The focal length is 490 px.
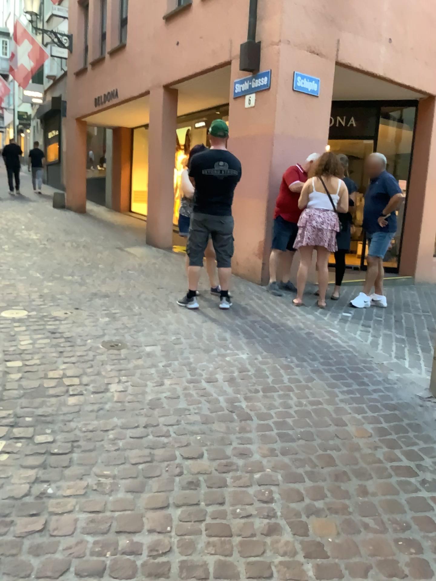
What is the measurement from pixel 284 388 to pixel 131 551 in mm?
1555

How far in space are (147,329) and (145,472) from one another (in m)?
2.01

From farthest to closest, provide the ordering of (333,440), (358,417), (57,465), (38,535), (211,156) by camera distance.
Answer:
(211,156) → (358,417) → (333,440) → (57,465) → (38,535)

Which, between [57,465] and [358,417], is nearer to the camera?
[57,465]

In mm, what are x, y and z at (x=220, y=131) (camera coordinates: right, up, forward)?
(29, 1428, 4559)

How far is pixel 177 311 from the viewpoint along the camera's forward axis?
4598 millimetres

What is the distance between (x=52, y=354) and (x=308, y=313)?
2.50m

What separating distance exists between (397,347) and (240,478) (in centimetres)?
233

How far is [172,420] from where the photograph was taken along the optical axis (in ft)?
8.30

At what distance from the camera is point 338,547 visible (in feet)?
5.56

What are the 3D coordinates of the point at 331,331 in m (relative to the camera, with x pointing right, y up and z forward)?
(0.99, -0.41, 4.21)

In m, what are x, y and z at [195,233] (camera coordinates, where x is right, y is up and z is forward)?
(-0.21, 0.48, 4.67)

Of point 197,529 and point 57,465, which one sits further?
point 57,465

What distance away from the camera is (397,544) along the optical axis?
1729 millimetres

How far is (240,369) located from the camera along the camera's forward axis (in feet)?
10.7

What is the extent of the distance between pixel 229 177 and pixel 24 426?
2.90 metres

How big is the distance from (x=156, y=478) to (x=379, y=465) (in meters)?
1.00

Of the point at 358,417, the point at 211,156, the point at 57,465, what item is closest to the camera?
the point at 57,465

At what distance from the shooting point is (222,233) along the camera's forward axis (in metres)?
4.70

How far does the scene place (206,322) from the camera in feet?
14.1

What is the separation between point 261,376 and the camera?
316cm

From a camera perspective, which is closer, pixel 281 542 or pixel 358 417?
pixel 281 542

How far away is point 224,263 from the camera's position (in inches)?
188
